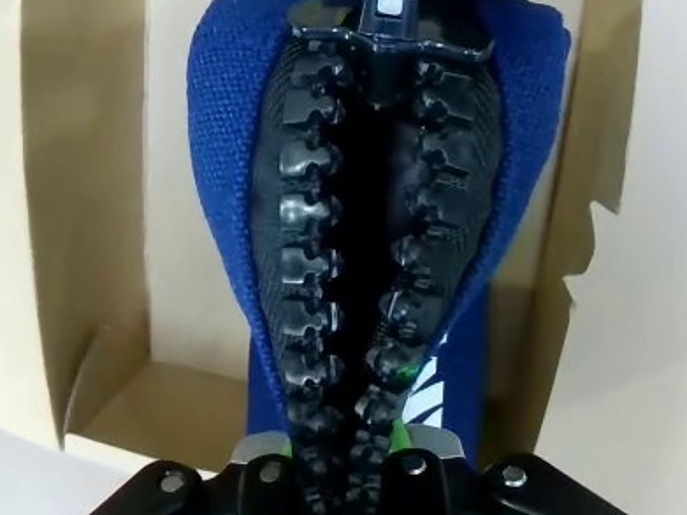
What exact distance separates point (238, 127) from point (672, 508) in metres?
0.322

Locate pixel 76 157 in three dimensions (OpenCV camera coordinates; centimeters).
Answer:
(-10.0, -3.7, 22.2)

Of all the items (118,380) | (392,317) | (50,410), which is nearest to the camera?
(392,317)

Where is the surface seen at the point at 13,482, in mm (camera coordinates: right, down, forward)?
(-226, 161, 383)

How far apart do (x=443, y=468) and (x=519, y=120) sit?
0.060 meters

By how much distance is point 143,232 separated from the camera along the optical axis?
0.286m

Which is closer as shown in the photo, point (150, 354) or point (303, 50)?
point (303, 50)

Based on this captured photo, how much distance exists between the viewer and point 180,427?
0.865 feet

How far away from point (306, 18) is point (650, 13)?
18.5cm

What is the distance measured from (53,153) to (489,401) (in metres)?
0.213

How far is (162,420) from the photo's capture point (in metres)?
0.266

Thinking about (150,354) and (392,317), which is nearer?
(392,317)

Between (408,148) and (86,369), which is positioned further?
(86,369)

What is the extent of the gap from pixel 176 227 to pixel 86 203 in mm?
55

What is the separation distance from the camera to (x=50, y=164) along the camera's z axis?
20.8cm

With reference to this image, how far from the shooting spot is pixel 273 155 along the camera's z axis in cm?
8.9

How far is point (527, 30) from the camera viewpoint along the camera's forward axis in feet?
0.337

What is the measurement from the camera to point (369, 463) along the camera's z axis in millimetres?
97

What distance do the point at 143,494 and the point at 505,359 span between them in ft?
0.675

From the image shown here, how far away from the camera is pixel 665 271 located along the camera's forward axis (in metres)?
0.252

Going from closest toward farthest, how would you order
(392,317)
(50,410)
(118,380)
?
(392,317), (50,410), (118,380)

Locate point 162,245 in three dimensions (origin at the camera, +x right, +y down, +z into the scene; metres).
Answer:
(-0.084, -0.005, 0.288)

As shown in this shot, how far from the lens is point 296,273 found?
9.1 centimetres
